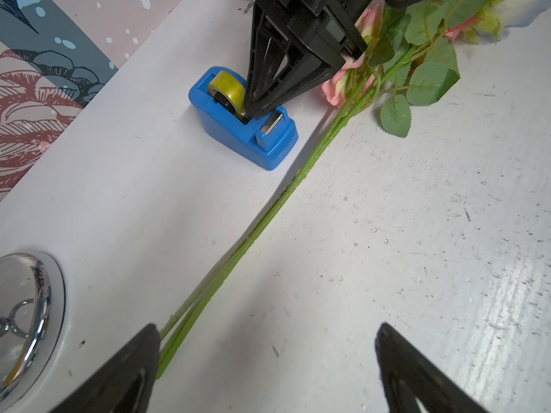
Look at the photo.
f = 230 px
Operator: Find the depth of the spot at (537, 389). A rough figure will do. Spell it out.
Robot: Six inches.
Operator: Find the depth of the spot at (360, 126). A rough figure will do. Spell it out.
Robot: Ten inches.
Operator: Find the depth of the spot at (450, 177). A rough figure will do. Spell it out.
Robot: Eight inches.
Operator: Find the depth of the spot at (85, 322). A rough figure will do. Spell it out.
Robot: Nine inches.
Operator: Find the depth of the spot at (82, 61). A rough figure will do. Spell it out.
Robot: Fourteen inches.
Operator: Find the depth of the spot at (48, 107). A rough figure will do. Spell it out.
Robot: Fourteen inches.
Operator: How far into the scene is the spot at (359, 44), counting from the camera? A rough figure will do. Spell it out.
Robot: Seven inches.
Operator: what is distance between the spot at (48, 107) and the spot at (360, 126)
A rough figure will do. Spell it out.
Robot: Eighteen inches.
